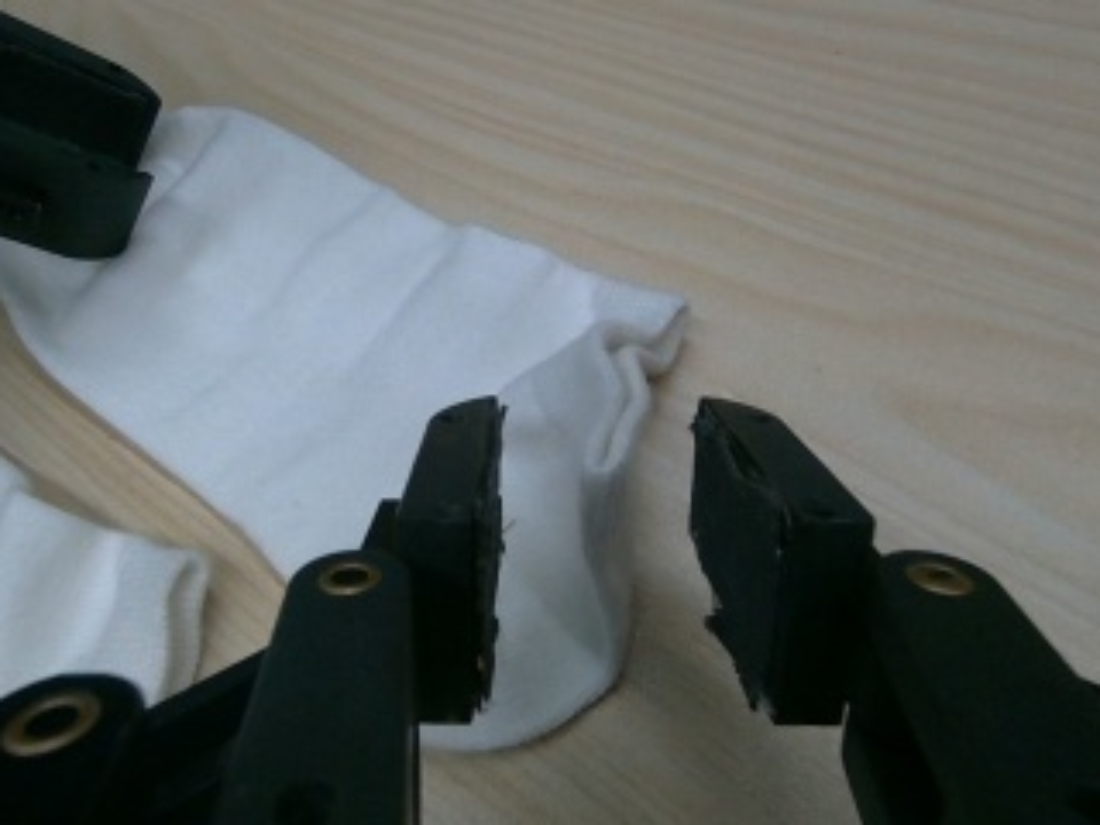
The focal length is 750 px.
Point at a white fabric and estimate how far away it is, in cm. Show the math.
Pixel: (297, 317)
Opposite edges: (241, 524), (518, 242)
Span in pixels = √((518 − 241)² + (524 − 242)²) = 395 px
Real span ≈ 8.1 cm
Distance from the camera = focal length × real span ÷ span in pixels = 750 × 8.1 ÷ 395 = 15.4 cm
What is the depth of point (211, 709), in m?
0.062
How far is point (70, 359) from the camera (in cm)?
16.8
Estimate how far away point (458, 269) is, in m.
0.162
